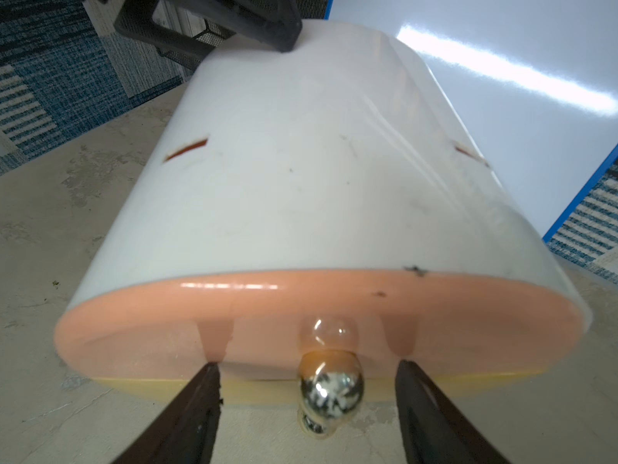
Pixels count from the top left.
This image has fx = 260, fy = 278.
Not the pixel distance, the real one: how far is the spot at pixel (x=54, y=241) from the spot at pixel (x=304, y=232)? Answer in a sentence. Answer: The estimated distance from the spot at pixel (x=304, y=232) to the spot at pixel (x=54, y=241) is 17.7 inches.
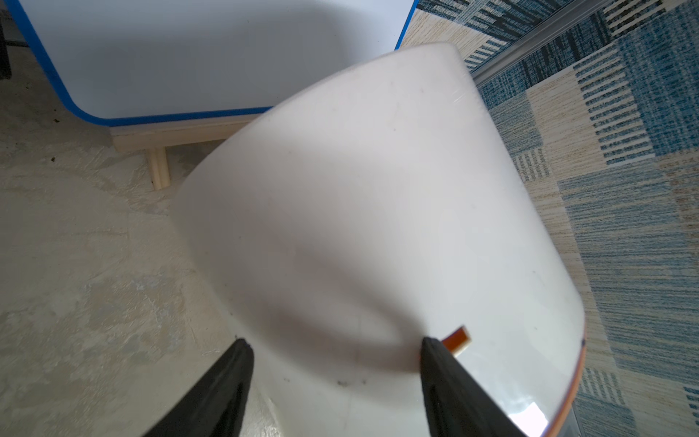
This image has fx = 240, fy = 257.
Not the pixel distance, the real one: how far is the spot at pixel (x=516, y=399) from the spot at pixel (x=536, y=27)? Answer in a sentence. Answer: The estimated distance from the spot at pixel (x=536, y=27) to the spot at pixel (x=516, y=399) is 27.8 inches.
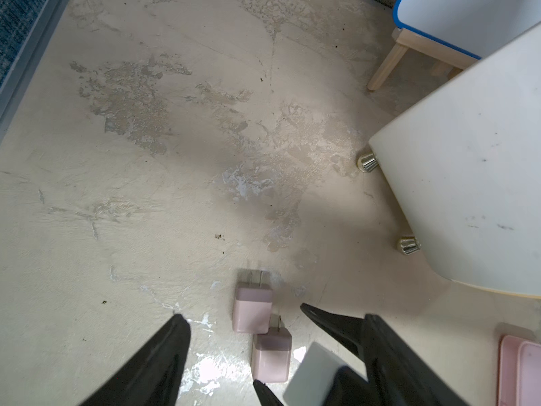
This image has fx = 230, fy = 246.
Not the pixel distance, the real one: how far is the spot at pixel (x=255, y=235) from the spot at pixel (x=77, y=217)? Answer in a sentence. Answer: The estimated distance from the spot at pixel (x=77, y=217) to the spot at pixel (x=255, y=235) is 7.6 inches.
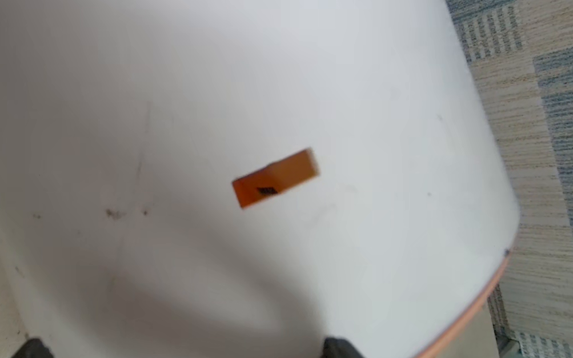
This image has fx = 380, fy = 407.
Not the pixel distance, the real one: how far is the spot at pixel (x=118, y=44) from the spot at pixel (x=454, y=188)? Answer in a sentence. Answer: The estimated distance from the spot at pixel (x=454, y=188) to the spot at pixel (x=118, y=44) is 3.9 inches.
